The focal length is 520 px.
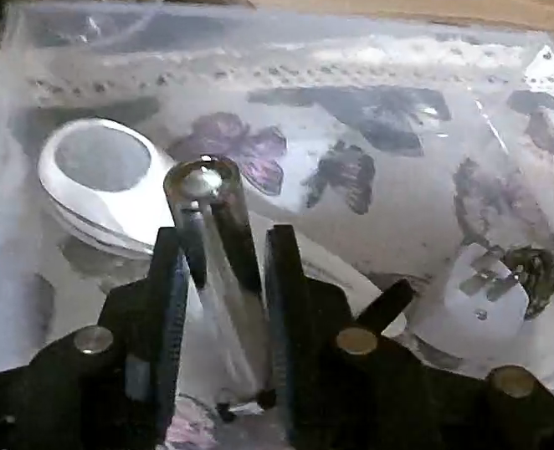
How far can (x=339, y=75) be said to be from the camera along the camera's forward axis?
28.1cm

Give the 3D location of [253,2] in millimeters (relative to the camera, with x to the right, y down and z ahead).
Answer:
(-15, -149, 324)

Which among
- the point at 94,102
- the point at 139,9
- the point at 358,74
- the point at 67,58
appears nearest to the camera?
the point at 139,9

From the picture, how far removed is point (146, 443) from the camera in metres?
0.068

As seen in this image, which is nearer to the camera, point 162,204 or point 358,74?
point 162,204

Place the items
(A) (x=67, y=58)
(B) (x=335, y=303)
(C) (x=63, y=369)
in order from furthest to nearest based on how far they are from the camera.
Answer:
(A) (x=67, y=58) → (B) (x=335, y=303) → (C) (x=63, y=369)

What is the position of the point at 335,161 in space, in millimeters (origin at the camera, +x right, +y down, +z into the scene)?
(29, -31, 252)

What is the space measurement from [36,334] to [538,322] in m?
0.222

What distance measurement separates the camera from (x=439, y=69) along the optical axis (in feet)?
1.010

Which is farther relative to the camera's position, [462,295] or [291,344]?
[462,295]

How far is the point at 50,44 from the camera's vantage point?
178 millimetres

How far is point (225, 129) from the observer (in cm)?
24.4

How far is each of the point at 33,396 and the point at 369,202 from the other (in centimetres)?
19.7

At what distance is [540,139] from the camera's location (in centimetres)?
30.8

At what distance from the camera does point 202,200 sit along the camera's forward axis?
4.00 inches

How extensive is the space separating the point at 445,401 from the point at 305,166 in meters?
0.182

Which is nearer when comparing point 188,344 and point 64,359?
point 64,359

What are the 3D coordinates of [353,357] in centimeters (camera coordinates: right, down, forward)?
(1.2, 2.1, 7.7)

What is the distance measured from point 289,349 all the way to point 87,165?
119 mm

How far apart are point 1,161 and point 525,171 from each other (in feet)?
0.912

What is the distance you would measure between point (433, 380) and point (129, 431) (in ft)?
0.148

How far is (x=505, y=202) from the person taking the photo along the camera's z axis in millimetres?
269

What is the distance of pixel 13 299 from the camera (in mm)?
171
